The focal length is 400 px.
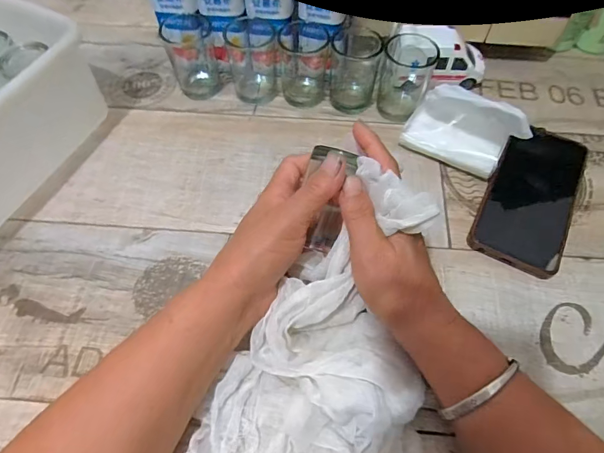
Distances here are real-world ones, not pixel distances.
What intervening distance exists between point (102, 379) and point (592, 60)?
596 mm

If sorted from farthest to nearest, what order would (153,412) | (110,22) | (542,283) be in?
(110,22) → (542,283) → (153,412)

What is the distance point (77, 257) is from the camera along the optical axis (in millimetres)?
353

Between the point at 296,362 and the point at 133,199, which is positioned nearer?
the point at 296,362

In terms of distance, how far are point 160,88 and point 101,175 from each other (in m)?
0.132

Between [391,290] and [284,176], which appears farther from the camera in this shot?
[284,176]

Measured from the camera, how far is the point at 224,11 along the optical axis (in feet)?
1.323

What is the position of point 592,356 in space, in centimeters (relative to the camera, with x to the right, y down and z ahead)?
(22.8, 10.1, 30.6)

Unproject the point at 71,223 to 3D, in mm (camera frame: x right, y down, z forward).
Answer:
(-215, -3, 372)

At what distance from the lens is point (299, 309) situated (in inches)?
10.45

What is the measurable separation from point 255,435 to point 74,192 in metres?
0.283

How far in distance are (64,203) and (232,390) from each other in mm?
246

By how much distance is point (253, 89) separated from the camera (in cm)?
45.4

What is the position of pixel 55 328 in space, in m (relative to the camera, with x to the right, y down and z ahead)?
(-0.199, 0.082, 0.323)

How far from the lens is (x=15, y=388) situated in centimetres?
29.9

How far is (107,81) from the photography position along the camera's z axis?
461 mm

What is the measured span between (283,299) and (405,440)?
12.8 centimetres

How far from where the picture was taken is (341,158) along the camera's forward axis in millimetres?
254

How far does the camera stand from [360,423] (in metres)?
0.270

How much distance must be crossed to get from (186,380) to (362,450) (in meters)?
0.124

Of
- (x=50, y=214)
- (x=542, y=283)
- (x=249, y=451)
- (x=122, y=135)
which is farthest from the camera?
(x=122, y=135)

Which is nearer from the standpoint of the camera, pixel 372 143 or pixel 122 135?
pixel 372 143

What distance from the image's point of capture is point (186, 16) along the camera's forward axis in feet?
1.375
